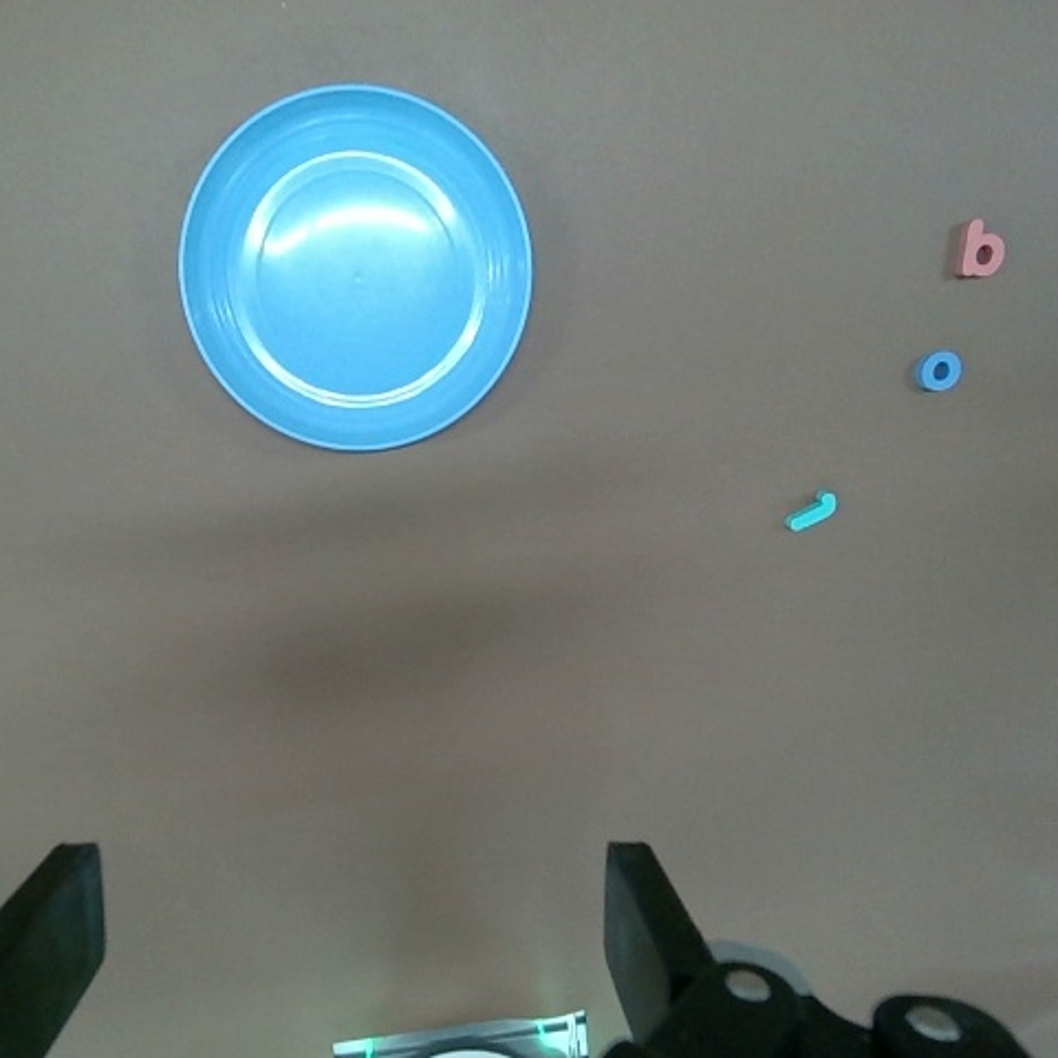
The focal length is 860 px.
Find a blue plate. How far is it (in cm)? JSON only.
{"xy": [355, 247], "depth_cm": 49.1}
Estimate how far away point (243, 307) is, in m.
0.493
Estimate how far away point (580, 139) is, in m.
0.487
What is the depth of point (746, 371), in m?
0.526
